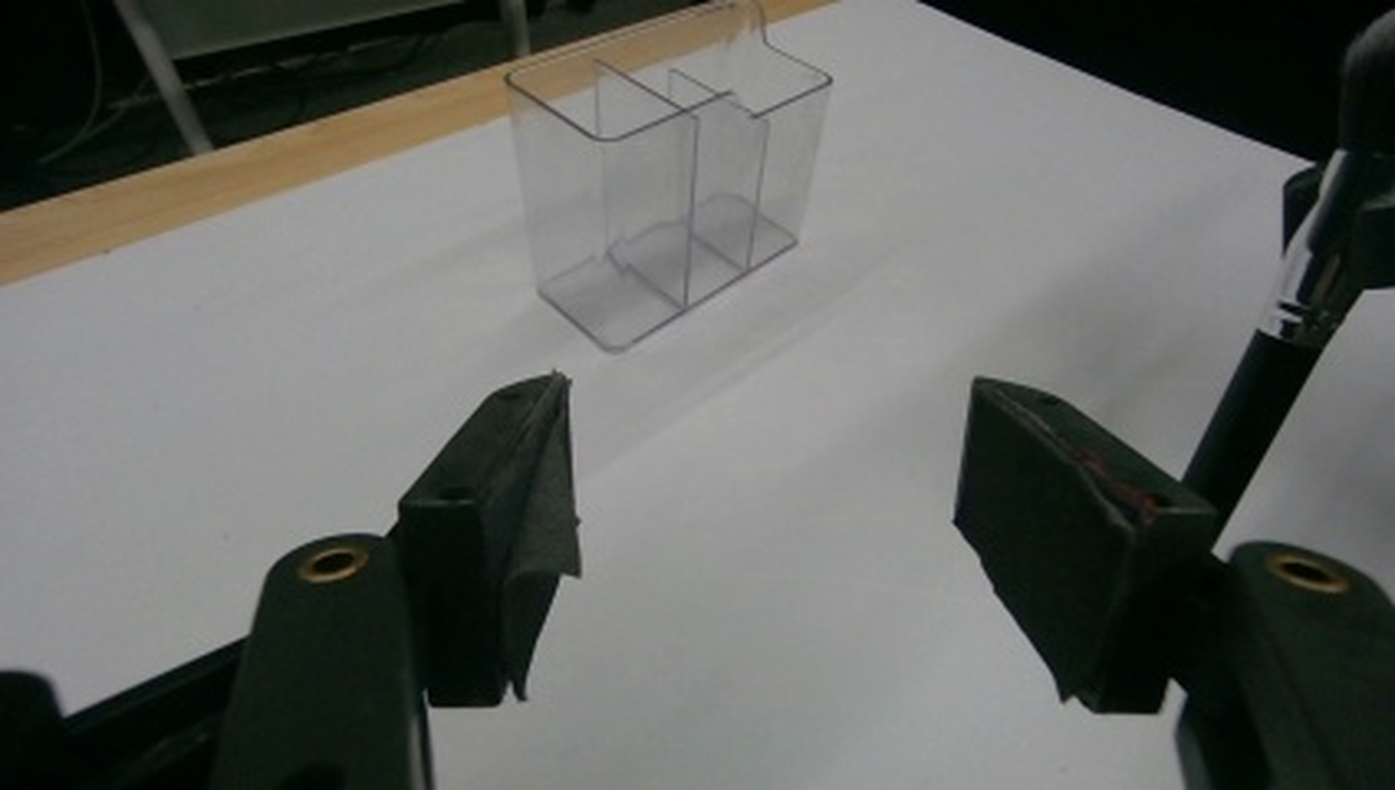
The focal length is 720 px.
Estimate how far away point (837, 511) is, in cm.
26.5
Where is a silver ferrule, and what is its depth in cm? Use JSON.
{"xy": [1320, 288], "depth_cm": 18.4}
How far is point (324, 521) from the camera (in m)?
0.25
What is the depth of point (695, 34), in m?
0.31
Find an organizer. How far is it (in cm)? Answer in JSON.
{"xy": [666, 116], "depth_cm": 24.5}
